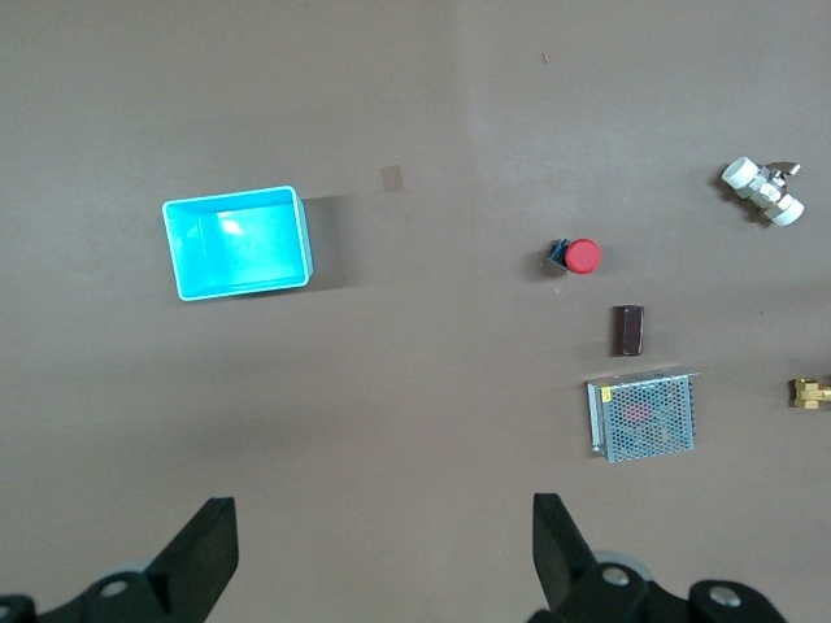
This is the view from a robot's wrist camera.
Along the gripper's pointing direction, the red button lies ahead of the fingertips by 38.7 cm.
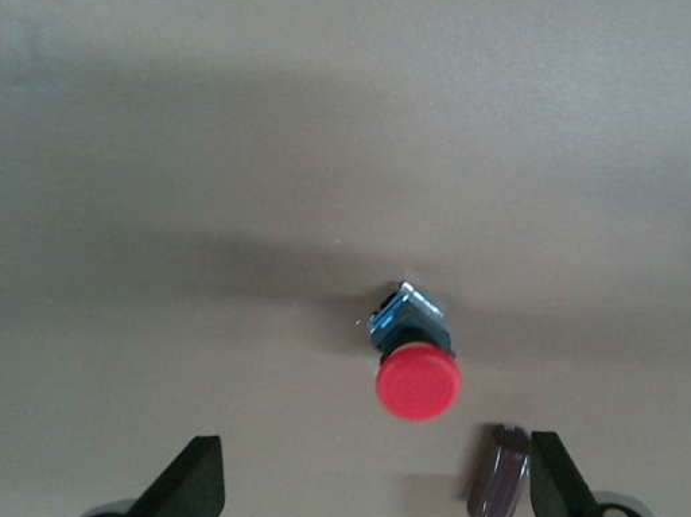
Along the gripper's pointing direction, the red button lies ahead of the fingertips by 6.4 cm.
